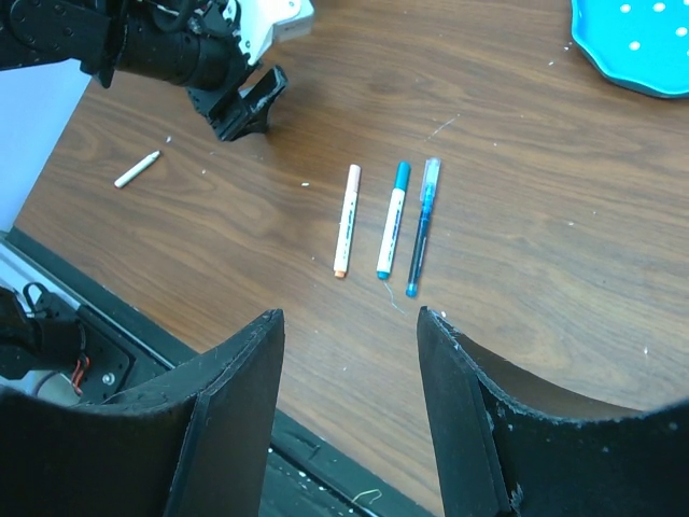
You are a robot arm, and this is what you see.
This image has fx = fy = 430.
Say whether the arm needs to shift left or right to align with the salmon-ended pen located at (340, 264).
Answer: Left
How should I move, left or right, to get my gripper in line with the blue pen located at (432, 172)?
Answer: Right
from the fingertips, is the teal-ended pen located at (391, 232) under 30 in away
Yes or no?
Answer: Yes
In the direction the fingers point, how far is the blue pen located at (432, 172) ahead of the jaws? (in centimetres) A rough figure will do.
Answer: About 26 cm
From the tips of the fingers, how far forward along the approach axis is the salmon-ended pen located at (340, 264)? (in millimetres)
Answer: About 198 mm
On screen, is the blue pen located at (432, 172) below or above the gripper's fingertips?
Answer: Above
